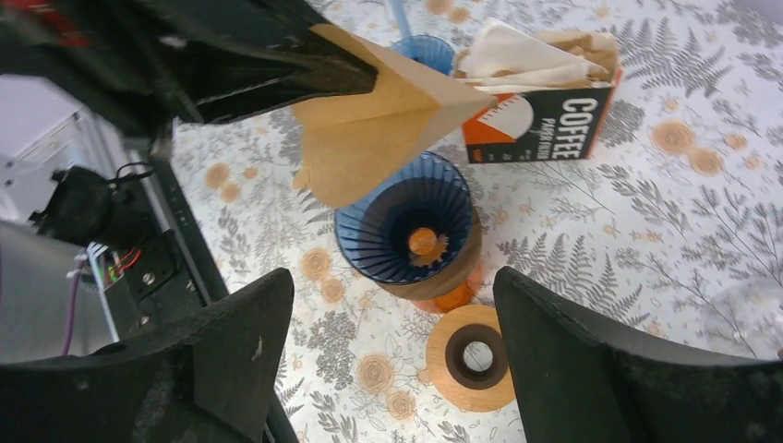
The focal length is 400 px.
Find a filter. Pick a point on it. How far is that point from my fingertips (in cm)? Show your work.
Where the fingertips would meet: pixel (393, 275), depth ~ 14.9 cm
Filter: pixel (415, 211), depth ~ 32.7 cm
Forward = object depth - fingertip depth = 32.7 - 14.9 = 17.8 cm
Right of the fingertips ~ 1.7 cm
Down from the fingertips ~ -3.0 cm
Straight-line distance = sqrt(forward**2 + right**2 + down**2) = sqrt(17.8**2 + 1.7**2 + (-3.0)**2) = 18.1 cm
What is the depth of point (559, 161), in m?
0.46
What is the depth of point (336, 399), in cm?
43.1
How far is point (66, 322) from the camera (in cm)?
55.0
